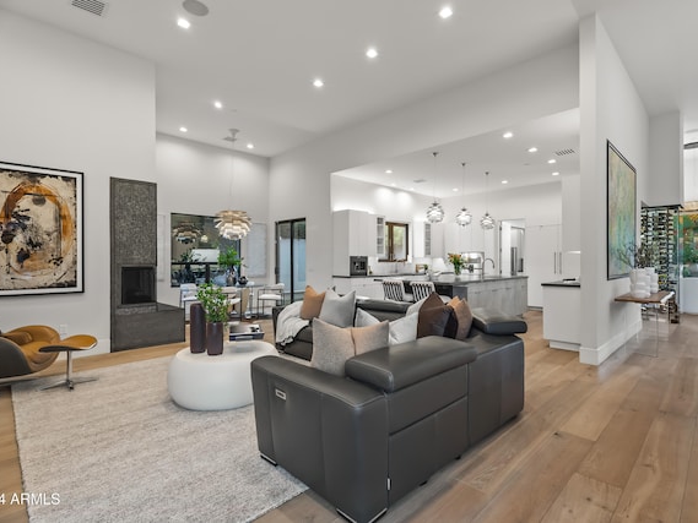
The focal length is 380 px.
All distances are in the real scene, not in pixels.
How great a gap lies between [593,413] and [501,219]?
25.0ft

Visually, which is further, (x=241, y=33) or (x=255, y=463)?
(x=241, y=33)

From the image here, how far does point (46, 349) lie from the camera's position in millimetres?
3434

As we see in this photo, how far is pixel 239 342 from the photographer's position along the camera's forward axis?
3647 millimetres

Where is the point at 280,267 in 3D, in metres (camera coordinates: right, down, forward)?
(-1.71, 0.16, 9.51)

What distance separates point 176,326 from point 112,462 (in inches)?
136

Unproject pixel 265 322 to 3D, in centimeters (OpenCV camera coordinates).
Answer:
(-163, 121, 748)

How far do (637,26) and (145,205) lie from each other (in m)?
6.67

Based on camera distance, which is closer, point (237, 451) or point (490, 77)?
point (237, 451)

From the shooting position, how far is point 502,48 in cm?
475

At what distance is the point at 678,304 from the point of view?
7.16m

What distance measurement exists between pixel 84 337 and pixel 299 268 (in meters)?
5.46

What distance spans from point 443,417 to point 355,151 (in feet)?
20.6

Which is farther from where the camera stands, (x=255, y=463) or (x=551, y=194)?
(x=551, y=194)

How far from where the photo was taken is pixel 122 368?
4350 mm

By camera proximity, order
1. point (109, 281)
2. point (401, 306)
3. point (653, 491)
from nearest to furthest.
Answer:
point (653, 491), point (401, 306), point (109, 281)

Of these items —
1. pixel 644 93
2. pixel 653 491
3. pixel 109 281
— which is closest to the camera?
pixel 653 491

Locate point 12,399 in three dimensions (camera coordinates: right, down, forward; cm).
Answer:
(-295, 122, 343)

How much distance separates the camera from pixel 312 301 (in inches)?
184

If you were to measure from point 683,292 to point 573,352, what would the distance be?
5536 millimetres

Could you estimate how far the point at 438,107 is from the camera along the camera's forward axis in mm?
6107

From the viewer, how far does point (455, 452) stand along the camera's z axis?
2.15m

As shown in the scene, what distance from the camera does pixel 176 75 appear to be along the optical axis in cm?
577
